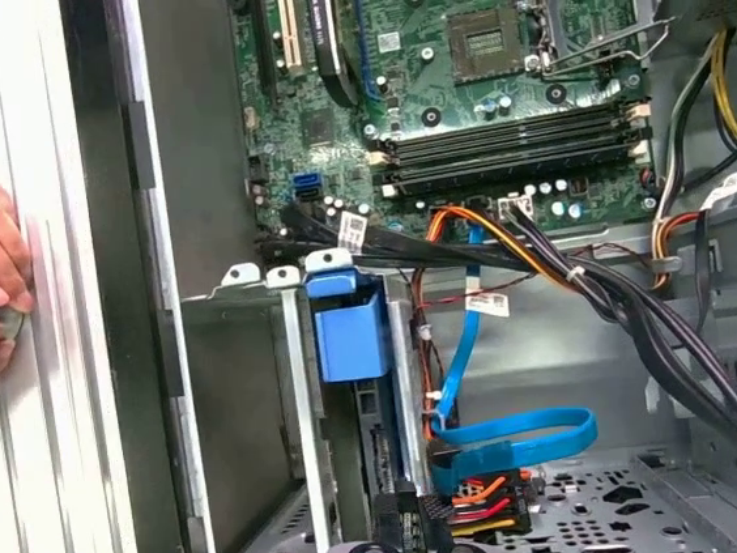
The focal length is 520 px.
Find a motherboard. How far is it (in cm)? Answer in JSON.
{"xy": [392, 110], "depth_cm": 32.5}
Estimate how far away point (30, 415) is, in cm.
39.2
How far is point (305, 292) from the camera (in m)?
0.199
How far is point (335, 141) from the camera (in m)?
0.330
